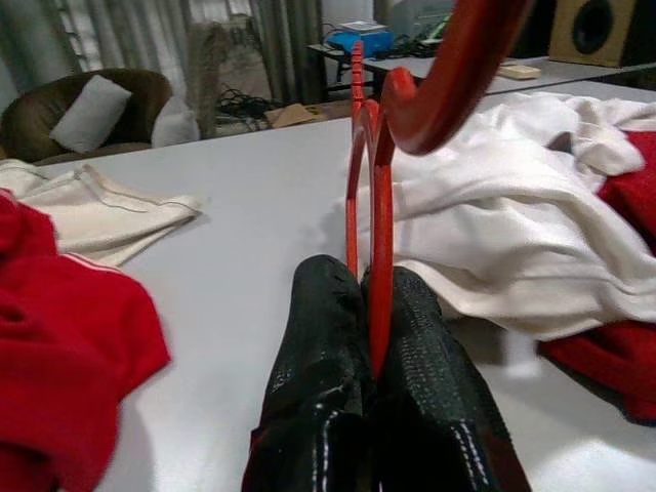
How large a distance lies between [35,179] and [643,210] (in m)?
0.629

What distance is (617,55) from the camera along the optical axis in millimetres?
867

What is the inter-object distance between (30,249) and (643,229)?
0.417m

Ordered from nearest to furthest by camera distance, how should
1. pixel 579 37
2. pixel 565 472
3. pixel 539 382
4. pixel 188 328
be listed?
pixel 565 472, pixel 539 382, pixel 188 328, pixel 579 37

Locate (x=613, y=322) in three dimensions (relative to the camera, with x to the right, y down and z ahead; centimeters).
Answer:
(13.6, 3.7, 19.7)

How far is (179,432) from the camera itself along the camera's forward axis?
0.212 m

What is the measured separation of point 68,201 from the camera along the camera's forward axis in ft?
1.571

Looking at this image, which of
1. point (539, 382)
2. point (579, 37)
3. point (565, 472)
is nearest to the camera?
point (565, 472)

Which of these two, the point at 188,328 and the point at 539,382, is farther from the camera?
the point at 188,328

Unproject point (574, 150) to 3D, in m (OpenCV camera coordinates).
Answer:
(0.181, -0.069, 0.301)

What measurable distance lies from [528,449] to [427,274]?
0.090 meters

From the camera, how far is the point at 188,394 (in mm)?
234

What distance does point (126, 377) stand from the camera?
9.06 inches

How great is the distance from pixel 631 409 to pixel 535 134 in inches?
8.42

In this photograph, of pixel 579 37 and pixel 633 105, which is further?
pixel 579 37

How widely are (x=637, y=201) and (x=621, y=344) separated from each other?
0.241 feet

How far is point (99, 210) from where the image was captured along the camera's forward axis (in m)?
0.462

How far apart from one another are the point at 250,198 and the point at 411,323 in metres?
0.417

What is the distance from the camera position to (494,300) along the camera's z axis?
0.647ft

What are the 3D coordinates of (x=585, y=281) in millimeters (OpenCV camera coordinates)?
(114, 16, 183)

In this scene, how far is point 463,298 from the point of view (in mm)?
206

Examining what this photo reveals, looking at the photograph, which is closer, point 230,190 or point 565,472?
point 565,472

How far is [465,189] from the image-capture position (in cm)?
20.5
